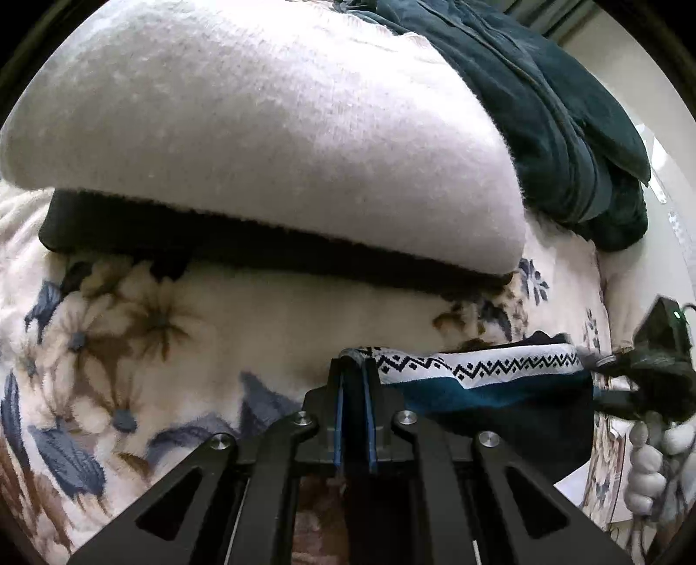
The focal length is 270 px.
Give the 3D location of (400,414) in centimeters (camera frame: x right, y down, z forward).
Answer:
(1.7, 4.0, 7.9)

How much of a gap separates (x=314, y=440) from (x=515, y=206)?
159 millimetres

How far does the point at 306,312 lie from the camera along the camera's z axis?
0.459 ft

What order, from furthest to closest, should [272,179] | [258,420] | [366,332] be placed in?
[366,332] > [258,420] > [272,179]

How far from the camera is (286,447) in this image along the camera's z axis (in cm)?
6.4

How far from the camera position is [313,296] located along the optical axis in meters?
0.145

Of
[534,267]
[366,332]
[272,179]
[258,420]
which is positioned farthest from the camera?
[534,267]

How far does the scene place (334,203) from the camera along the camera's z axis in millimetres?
97

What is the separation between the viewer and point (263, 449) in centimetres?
6.2

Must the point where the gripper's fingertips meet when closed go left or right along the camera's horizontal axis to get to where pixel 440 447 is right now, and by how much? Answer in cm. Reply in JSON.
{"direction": "right", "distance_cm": 2.6}

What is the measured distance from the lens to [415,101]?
9.6 cm

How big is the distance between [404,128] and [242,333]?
0.117 m

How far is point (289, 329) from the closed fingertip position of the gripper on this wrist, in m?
0.034

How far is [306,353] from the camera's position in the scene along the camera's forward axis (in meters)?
0.133

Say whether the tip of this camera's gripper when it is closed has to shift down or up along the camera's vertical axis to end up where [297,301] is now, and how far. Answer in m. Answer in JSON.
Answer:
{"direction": "up", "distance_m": 0.030}

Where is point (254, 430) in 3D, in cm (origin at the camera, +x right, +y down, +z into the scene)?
(-4.3, 6.4, 10.6)

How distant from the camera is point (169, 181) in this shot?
0.070m

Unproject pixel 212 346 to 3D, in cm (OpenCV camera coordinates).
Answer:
(-6.3, 2.5, 11.2)

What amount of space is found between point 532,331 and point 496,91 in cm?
28.0

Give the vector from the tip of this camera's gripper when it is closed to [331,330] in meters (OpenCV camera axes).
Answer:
(-0.008, -0.014, 0.013)

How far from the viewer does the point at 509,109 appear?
0.214m

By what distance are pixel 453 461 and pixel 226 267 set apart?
12.8 centimetres

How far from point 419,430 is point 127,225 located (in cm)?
13.6

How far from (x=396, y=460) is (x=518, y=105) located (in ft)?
1.189

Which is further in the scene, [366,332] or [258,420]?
[366,332]

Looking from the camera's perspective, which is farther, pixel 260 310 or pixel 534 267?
pixel 534 267

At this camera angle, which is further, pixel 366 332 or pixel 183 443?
pixel 366 332
